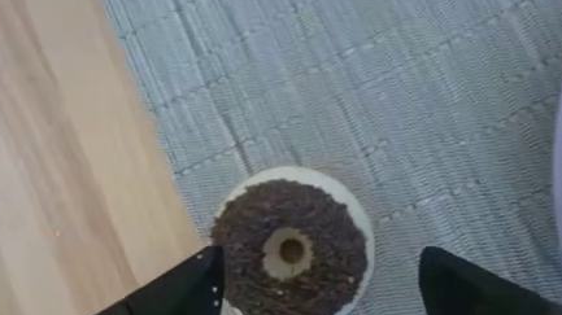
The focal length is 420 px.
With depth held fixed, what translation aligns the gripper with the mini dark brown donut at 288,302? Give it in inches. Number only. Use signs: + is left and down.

(0.4, 0.5)

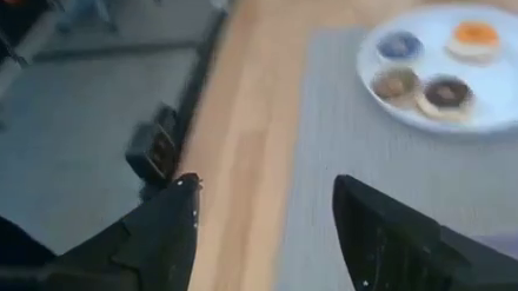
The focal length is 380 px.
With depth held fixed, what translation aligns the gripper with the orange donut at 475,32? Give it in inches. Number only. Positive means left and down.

(-10.3, -0.7)

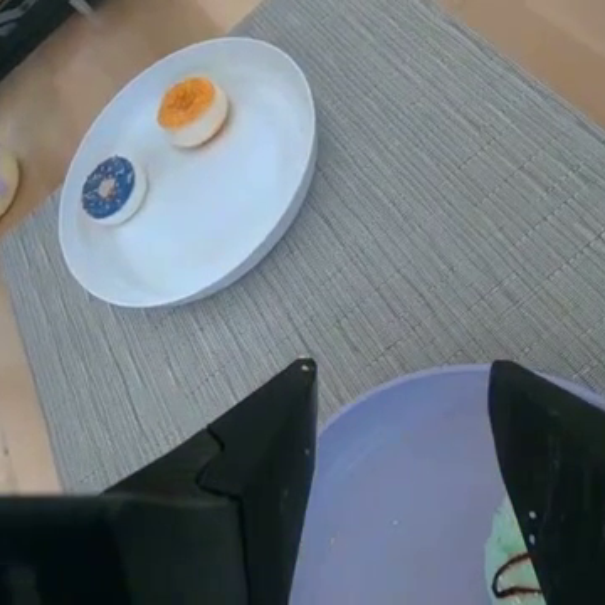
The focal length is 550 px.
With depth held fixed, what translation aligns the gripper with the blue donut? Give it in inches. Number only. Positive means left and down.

(7.2, -0.2)

